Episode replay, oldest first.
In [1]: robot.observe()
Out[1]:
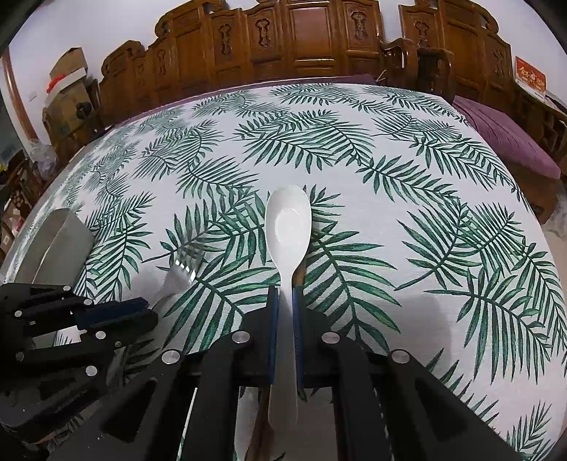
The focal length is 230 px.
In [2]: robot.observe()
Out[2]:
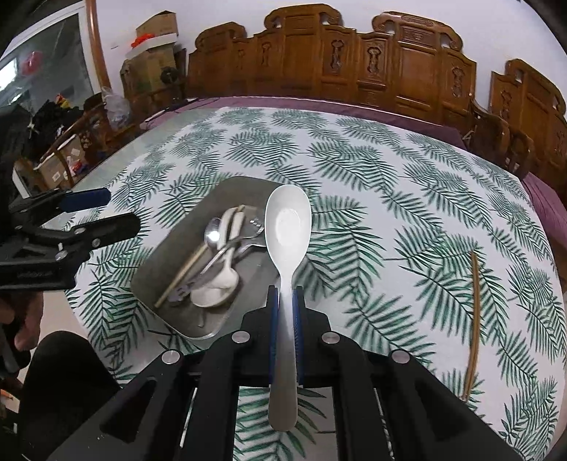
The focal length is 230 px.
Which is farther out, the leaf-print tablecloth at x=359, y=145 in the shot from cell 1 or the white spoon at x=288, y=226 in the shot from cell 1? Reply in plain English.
Between the leaf-print tablecloth at x=359, y=145 in the shot from cell 1 and the white spoon at x=288, y=226 in the shot from cell 1, the object deeper in the scene is the leaf-print tablecloth.
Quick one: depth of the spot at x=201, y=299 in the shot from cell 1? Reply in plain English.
Along the camera's viewing axis, the spot at x=201, y=299 in the shot from cell 1 is 14.9 centimeters out.
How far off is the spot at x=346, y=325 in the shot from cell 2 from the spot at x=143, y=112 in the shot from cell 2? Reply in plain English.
The distance from the spot at x=143, y=112 in the shot from cell 2 to the spot at x=346, y=325 in the shot from cell 2 is 197.8 centimeters.
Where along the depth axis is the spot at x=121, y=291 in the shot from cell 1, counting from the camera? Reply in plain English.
Along the camera's viewing axis, the spot at x=121, y=291 in the shot from cell 1 is 16.1 centimeters out.
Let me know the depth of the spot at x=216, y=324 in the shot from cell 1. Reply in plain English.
The scene depth at the spot at x=216, y=324 in the shot from cell 1 is 13.5 centimeters.
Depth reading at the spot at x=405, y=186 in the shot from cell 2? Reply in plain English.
From where the picture was taken, the spot at x=405, y=186 in the shot from cell 2 is about 35.7 centimeters away.
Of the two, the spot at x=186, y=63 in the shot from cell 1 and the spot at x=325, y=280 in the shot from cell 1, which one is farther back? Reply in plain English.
Of the spot at x=186, y=63 in the shot from cell 1 and the spot at x=325, y=280 in the shot from cell 1, the one farther from the camera is the spot at x=186, y=63 in the shot from cell 1.
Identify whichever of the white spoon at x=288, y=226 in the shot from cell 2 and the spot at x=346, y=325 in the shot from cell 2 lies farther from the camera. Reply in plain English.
When the white spoon at x=288, y=226 in the shot from cell 2 and the spot at x=346, y=325 in the shot from cell 2 are compared by camera distance, the farther is the spot at x=346, y=325 in the shot from cell 2.
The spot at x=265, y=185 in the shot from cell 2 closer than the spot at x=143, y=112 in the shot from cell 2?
Yes
